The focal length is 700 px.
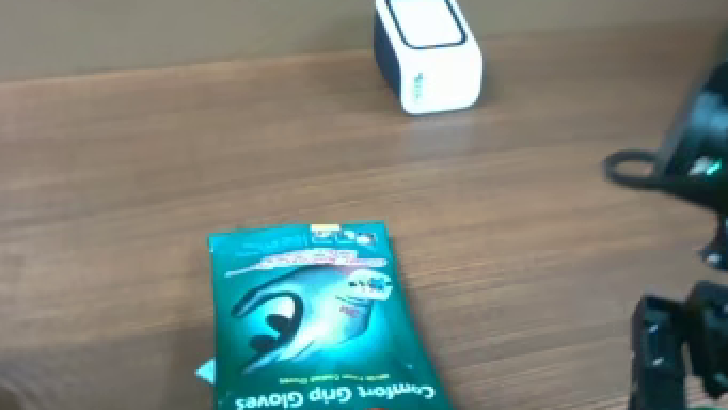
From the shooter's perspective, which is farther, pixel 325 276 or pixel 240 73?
pixel 240 73

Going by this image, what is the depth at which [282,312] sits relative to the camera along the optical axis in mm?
440

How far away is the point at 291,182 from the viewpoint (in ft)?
2.020

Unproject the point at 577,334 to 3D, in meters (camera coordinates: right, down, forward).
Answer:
(0.154, 0.093, 0.494)

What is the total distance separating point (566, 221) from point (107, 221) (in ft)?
1.259

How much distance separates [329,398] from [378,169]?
0.294 metres

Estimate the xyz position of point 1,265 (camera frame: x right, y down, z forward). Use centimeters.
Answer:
(-27.3, 4.6, 52.1)

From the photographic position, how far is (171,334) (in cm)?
47.7

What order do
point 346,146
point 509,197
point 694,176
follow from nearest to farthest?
point 694,176 → point 509,197 → point 346,146

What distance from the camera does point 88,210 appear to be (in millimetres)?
574

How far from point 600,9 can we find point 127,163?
0.613 meters

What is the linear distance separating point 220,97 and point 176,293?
0.277 m

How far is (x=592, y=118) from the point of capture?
72.4 cm

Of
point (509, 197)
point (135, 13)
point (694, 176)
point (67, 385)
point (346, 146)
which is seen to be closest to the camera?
point (694, 176)

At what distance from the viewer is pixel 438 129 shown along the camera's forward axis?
69.5 centimetres

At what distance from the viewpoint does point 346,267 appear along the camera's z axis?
48.9cm

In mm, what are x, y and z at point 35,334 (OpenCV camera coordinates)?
(-225, 88, 471)

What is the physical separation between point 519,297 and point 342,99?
309 millimetres

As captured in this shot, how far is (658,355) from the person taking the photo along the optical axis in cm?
31.4

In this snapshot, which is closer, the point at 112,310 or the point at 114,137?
the point at 112,310

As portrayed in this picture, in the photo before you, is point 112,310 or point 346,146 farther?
point 346,146

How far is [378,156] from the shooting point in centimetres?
65.4

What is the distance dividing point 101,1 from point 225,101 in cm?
15.9
